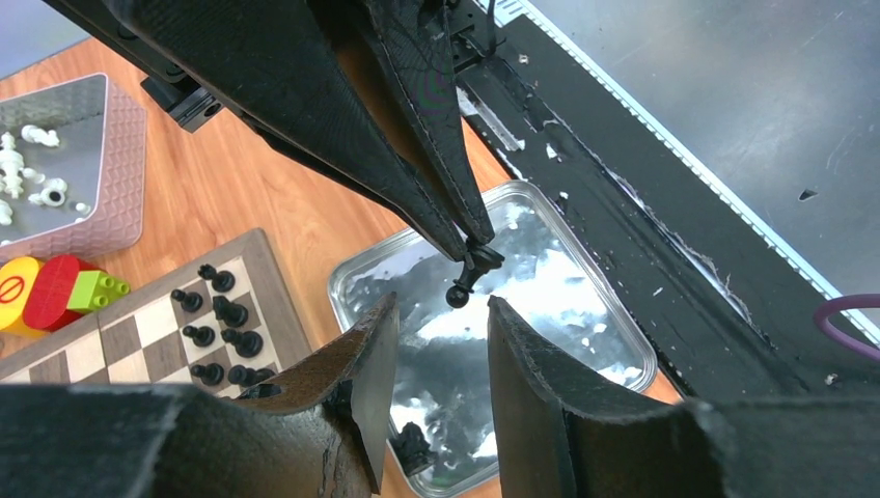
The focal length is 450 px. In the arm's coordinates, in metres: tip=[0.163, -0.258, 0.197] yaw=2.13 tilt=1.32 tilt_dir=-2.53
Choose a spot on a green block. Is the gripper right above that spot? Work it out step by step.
Green block: pixel (99, 289)
Spot straight below the gripper: (445, 308)
Gap right in the picture ≈ -0.309 m
Gap up in the picture ≈ 0.072 m
Picture right, in the arm's axes = (cos(yaw), sin(yaw)) = (cos(2.13), sin(2.13)) = (-0.531, 0.848)
Picture up, in the arm's axes = (-sin(yaw), cos(yaw)) = (-0.848, -0.531)
Move = gap right * picture right + gap up * picture up = -0.309 * (-0.531, 0.848) + 0.072 * (-0.848, -0.531) = (0.103, -0.300) m
Goal = tip + move = (0.163, -0.258) + (0.103, -0.300) = (0.266, -0.558) m
Distance to move = sqrt(0.103^2 + (-0.300)^2) = 0.317 m
Lined up (within 0.02 m)? 0.317 >= 0.02, so no
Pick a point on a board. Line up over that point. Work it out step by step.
Board: pixel (124, 347)
Spot straight below the gripper: (445, 308)
Gap right in the picture ≈ -0.274 m
Gap up in the picture ≈ 0.026 m (as if seen from straight overhead; perspective puts the point's pixel below the landing spot)
Picture right, in the arm's axes = (cos(yaw), sin(yaw)) = (cos(2.13), sin(2.13)) = (-0.531, 0.848)
Picture up, in the arm's axes = (-sin(yaw), cos(yaw)) = (-0.848, -0.531)
Move = gap right * picture right + gap up * picture up = -0.274 * (-0.531, 0.848) + 0.026 * (-0.848, -0.531) = (0.123, -0.246) m
Goal = tip + move = (0.163, -0.258) + (0.123, -0.246) = (0.286, -0.504) m
Distance to move = sqrt(0.123^2 + (-0.246)^2) = 0.275 m
Lined up already (within 0.02 m)? 0.275 >= 0.02, so no
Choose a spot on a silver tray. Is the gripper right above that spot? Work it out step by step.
Silver tray: pixel (551, 282)
Spot straight below the gripper: (445, 308)
Gap right in the picture ≈ 0.049 m
Gap up in the picture ≈ 0.074 m
Picture right, in the arm's axes = (cos(yaw), sin(yaw)) = (cos(2.13), sin(2.13)) = (-0.531, 0.848)
Picture up, in the arm's axes = (-sin(yaw), cos(yaw)) = (-0.848, -0.531)
Move = gap right * picture right + gap up * picture up = 0.049 * (-0.531, 0.848) + 0.074 * (-0.848, -0.531) = (-0.089, 0.002) m
Goal = tip + move = (0.163, -0.258) + (-0.089, 0.002) = (0.074, -0.256) m
Distance to move = sqrt((-0.089)^2 + 0.002^2) = 0.089 m
Lined up (within 0.02 m)? 0.089 >= 0.02, so no
